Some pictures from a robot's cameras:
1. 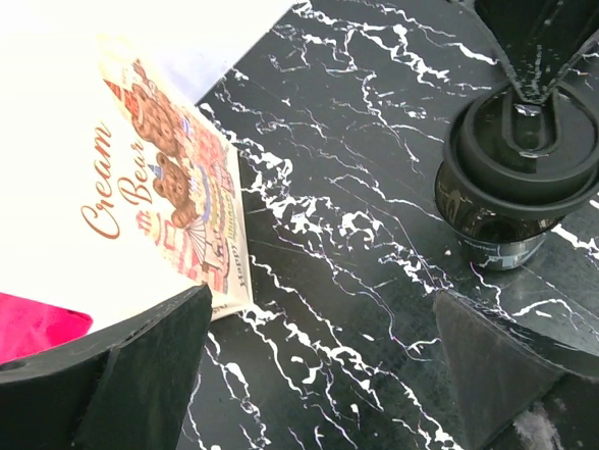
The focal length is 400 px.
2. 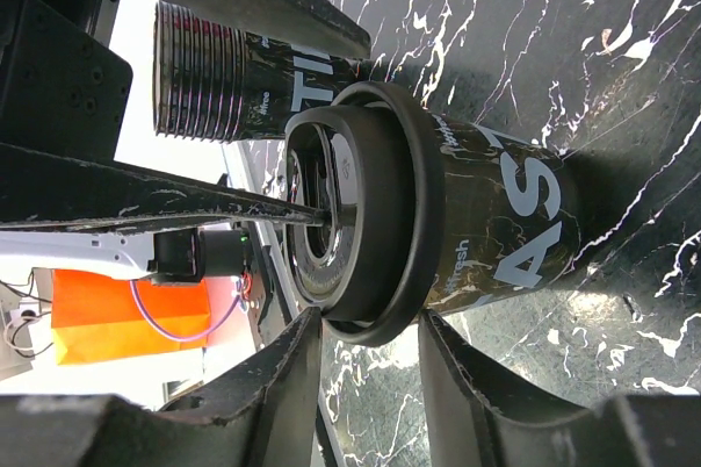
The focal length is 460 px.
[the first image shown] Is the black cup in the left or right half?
Right.
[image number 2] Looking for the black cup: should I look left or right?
Right.
